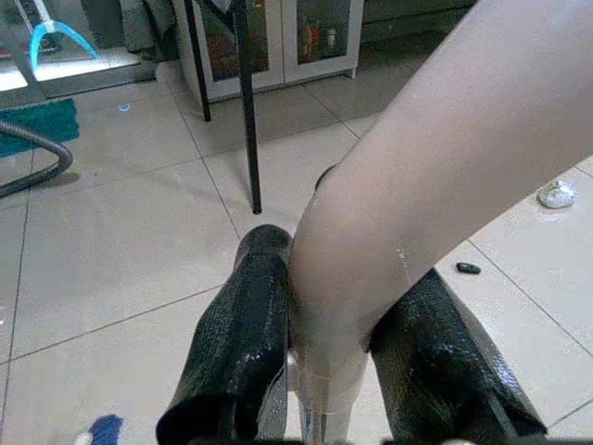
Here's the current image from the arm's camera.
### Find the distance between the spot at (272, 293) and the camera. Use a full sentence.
Looking through the camera, the spot at (272, 293) is about 0.064 m away.

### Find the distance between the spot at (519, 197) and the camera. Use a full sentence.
Looking through the camera, the spot at (519, 197) is about 0.059 m away.

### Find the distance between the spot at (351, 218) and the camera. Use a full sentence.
Looking through the camera, the spot at (351, 218) is about 0.058 m away.

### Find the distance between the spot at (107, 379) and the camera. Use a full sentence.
Looking through the camera, the spot at (107, 379) is about 0.706 m away.

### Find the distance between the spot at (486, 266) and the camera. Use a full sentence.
Looking through the camera, the spot at (486, 266) is about 0.856 m away.

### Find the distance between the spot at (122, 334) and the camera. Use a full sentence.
Looking through the camera, the spot at (122, 334) is about 0.770 m away.

